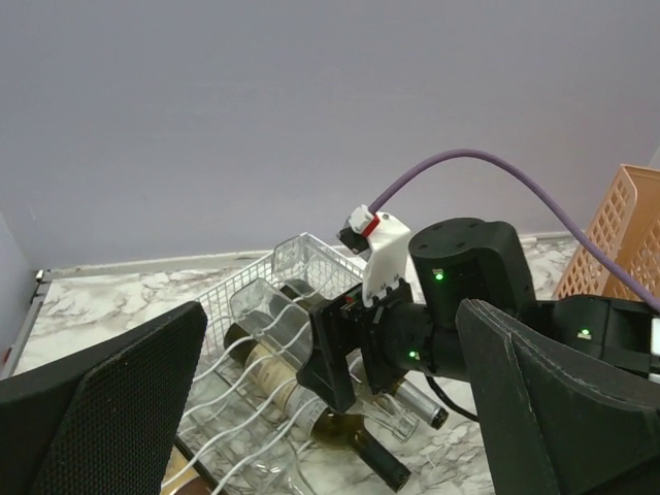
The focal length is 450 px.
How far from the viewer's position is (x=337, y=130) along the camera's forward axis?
723mm

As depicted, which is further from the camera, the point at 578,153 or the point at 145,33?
the point at 578,153

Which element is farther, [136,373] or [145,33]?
[145,33]

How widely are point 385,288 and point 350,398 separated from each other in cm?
10.2

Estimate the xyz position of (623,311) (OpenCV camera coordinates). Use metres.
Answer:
(0.191, 0.042, 0.279)

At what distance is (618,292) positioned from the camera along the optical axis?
28.07 inches

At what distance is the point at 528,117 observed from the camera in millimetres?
764

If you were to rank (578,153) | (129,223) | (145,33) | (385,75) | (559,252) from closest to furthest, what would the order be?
(145,33)
(385,75)
(129,223)
(578,153)
(559,252)

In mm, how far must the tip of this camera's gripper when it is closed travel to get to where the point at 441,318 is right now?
182

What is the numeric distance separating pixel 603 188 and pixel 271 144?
69.4cm

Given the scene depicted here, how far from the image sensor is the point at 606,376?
3.15 inches

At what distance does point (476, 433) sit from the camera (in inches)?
23.01

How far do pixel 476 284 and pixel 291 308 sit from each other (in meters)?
0.35

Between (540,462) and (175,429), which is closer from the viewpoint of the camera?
(540,462)

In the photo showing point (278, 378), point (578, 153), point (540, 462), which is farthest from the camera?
point (578, 153)

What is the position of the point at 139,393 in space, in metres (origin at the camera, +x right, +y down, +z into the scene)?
(-0.044, 0.034, 0.104)

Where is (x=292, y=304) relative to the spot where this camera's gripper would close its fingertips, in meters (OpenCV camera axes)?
(-0.050, 0.055, 0.446)

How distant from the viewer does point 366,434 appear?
0.52 m

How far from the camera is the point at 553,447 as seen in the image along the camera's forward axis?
0.267 ft

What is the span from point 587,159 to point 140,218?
2.739 ft

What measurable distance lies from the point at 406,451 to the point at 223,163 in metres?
0.51

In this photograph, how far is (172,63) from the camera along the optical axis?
2.034 feet

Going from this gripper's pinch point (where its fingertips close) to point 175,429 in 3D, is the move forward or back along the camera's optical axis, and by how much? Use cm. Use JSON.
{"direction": "back", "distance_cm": 2.4}

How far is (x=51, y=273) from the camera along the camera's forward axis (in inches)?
31.13

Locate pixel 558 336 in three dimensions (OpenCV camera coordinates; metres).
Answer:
(0.153, 0.060, 0.290)

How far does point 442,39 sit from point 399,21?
0.07m

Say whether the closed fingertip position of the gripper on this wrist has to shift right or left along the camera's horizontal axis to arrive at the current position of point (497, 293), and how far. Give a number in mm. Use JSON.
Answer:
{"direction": "right", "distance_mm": 109}
